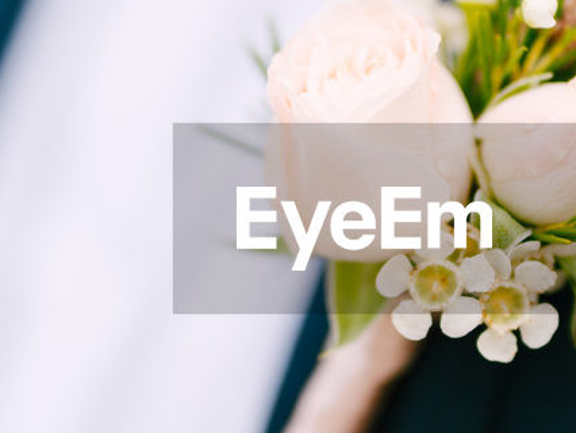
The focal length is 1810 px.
For my lab report, what is the width of the peach rose bloom at (367, 114)?

27 mm

What's the straight distance from the peach rose bloom at (367, 114) over to the boutonniere at (541, 114)?

25 mm

Which is at a greater distance from the camera, the white ribbon wrap or the peach rose bloom at (367, 114)?

the white ribbon wrap

